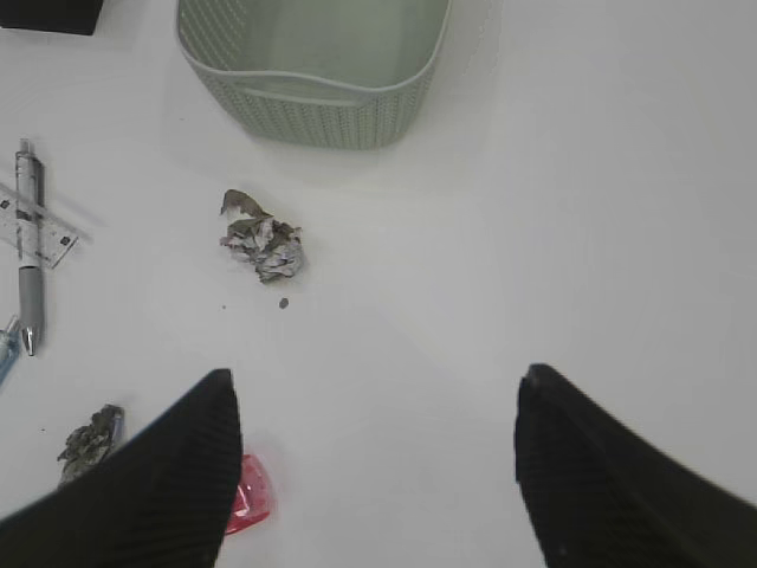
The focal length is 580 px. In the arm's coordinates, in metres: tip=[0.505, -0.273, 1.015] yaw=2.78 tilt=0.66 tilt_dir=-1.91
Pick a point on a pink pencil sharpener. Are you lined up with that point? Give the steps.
Pink pencil sharpener: pixel (250, 498)
Going straight down, the gripper lands at: (373, 394)
Error right in the picture ≈ -0.068 m
Error up in the picture ≈ -0.055 m
Picture right, in the arm's axes = (cos(yaw), sin(yaw)) = (cos(2.78), sin(2.78)) = (-0.935, 0.354)
Picture up, in the arm's axes = (-sin(yaw), cos(yaw)) = (-0.354, -0.935)
Move = error right × picture right + error up × picture up = -0.068 × (-0.935, 0.354) + (-0.055) × (-0.354, -0.935) = (0.083, 0.027) m
Goal = tip + move = (0.505, -0.273) + (0.083, 0.027) = (0.588, -0.246) m
Distance to move = √(0.083² + 0.027²) = 0.087 m
Lined up (within 0.02 m)? 0.087 ≥ 0.02, so no
